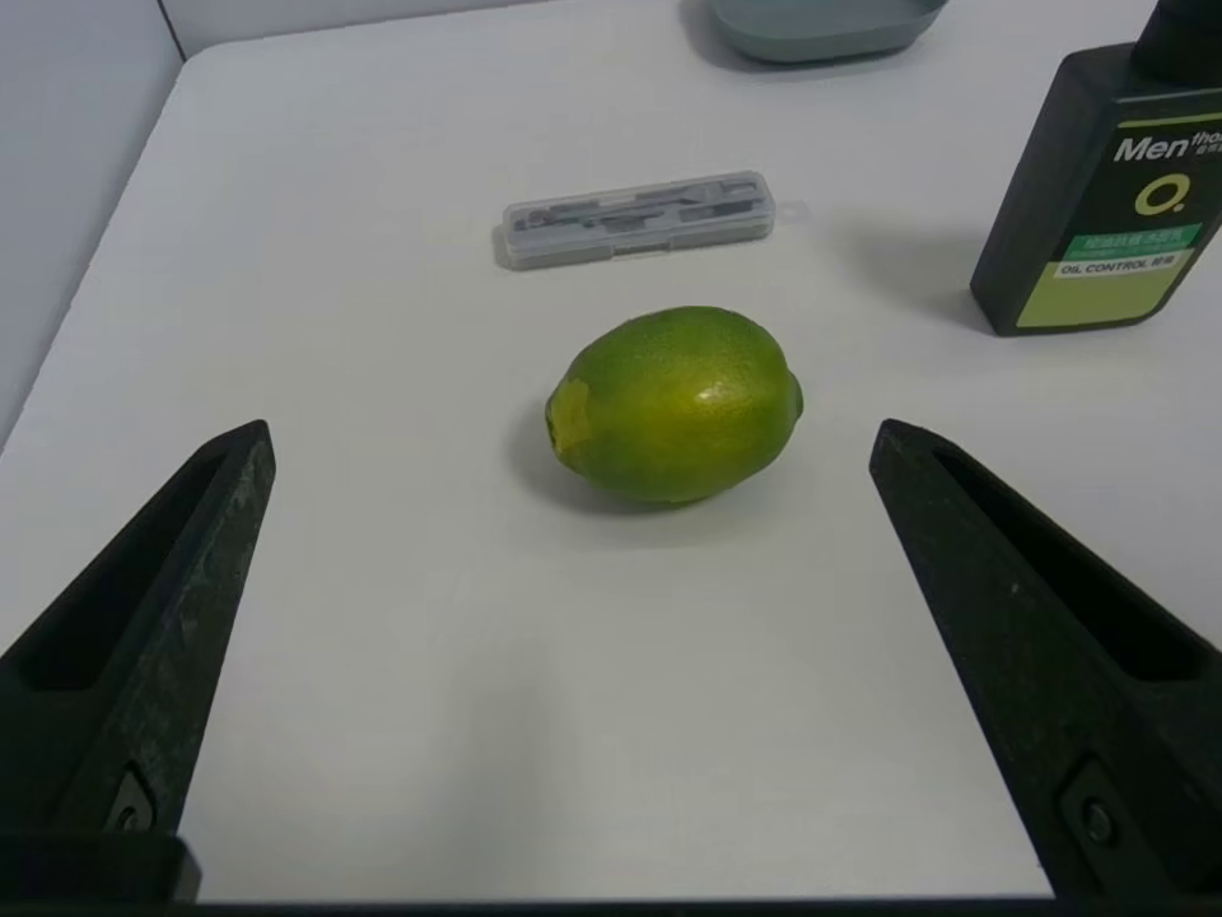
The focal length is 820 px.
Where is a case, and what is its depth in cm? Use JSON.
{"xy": [637, 218], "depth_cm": 38.5}
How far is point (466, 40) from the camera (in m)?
0.547
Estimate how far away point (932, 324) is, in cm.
33.8
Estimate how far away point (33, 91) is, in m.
0.413
